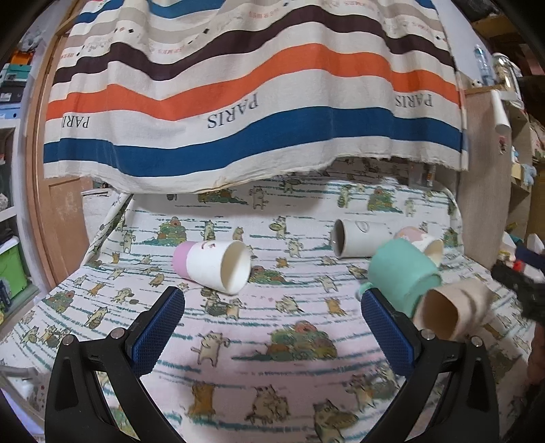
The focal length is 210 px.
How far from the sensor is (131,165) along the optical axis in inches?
13.67

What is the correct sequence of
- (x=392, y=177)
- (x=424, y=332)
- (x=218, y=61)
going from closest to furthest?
(x=424, y=332), (x=218, y=61), (x=392, y=177)

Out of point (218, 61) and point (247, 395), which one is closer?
point (247, 395)

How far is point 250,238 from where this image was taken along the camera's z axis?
0.453 metres

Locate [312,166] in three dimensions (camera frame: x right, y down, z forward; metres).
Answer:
(0.071, -0.106, 0.343)

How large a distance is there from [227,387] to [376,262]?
244 mm

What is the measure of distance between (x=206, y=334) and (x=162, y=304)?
0.512 ft

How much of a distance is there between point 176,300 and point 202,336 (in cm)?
14.4

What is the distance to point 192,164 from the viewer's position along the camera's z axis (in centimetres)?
37.1

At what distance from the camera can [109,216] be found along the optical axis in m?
0.372

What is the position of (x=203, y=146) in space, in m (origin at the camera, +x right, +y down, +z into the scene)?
(-0.134, -0.161, 0.376)

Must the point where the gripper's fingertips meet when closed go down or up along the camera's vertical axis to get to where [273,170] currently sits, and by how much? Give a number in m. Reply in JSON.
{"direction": "up", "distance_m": 0.132}

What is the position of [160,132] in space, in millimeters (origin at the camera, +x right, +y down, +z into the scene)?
(-232, -199, 361)

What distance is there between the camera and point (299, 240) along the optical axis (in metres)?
0.460

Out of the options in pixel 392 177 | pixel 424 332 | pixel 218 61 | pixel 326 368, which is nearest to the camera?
pixel 424 332

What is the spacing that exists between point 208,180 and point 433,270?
38.7 cm

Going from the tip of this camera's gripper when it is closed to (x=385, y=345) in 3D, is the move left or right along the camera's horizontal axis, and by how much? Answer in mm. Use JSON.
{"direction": "right", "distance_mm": 52}

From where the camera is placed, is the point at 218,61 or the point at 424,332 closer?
the point at 424,332

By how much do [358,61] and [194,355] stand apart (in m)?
0.582

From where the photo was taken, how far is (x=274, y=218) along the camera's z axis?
0.460m

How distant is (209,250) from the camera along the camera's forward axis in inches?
10.87

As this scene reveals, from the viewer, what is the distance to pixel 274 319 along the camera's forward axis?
24.6 centimetres

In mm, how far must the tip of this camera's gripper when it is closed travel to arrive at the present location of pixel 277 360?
113

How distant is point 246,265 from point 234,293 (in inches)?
2.07

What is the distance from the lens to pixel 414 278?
20.2cm

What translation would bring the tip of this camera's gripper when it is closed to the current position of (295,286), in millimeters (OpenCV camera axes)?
(39, 58, 191)

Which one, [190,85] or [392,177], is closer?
[190,85]
